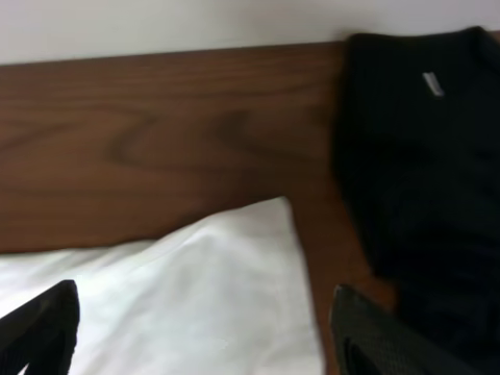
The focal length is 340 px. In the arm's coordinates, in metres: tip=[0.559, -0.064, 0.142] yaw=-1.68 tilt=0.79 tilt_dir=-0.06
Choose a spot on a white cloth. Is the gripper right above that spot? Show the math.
White cloth: pixel (195, 302)
Going straight down, the gripper lands at: (215, 312)
Offset right in the image ≈ -0.014 m
Offset up in the image ≈ 0.007 m
Image right, in the arm's axes = (cos(yaw), sin(yaw)) = (cos(-1.68), sin(-1.68)) = (-0.109, -0.994)
Image up, in the arm's axes = (-sin(yaw), cos(yaw)) = (0.994, -0.109)
Move = offset right × image right + offset up × image up = -0.014 × (-0.109, -0.994) + 0.007 × (0.994, -0.109) = (0.008, 0.013) m
Goal = tip + move = (0.559, -0.064) + (0.008, 0.013) = (0.567, -0.051) m
Length of the move = √(0.008² + 0.013²) = 0.015 m
Lined up (within 0.02 m)? 0.015 < 0.02, so yes
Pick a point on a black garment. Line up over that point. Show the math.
Black garment: pixel (439, 152)
Going straight down, the gripper lands at: (215, 312)
Offset right in the image ≈ 0.152 m
Offset up in the image ≈ 0.101 m
Image right, in the arm's axes = (cos(yaw), sin(yaw)) = (cos(-1.68), sin(-1.68)) = (-0.109, -0.994)
Image up, in the arm's axes = (-sin(yaw), cos(yaw)) = (0.994, -0.109)
Move = offset right × image right + offset up × image up = 0.152 × (-0.109, -0.994) + 0.101 × (0.994, -0.109) = (0.084, -0.162) m
Goal = tip + move = (0.559, -0.064) + (0.084, -0.162) = (0.643, -0.226) m
Length of the move = √(0.084² + (-0.162)²) = 0.182 m
Lined up before the move (within 0.02 m)? 0.182 ≥ 0.02, so no
